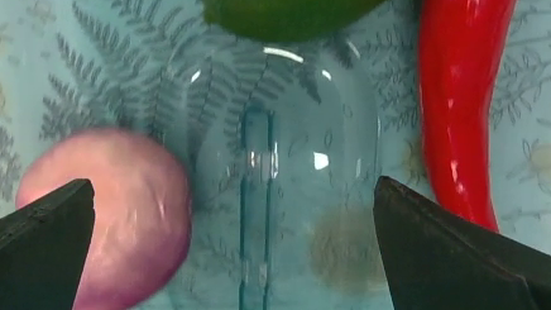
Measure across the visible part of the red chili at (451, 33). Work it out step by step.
Physical span ~ 2.8 cm
Edge pixels: (419, 28), (504, 41)
Apparent span = sqrt((504 - 419)**2 + (41 - 28)**2) = 86 px
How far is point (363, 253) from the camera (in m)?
0.226
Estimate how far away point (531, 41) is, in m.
0.187
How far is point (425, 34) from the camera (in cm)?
17.2
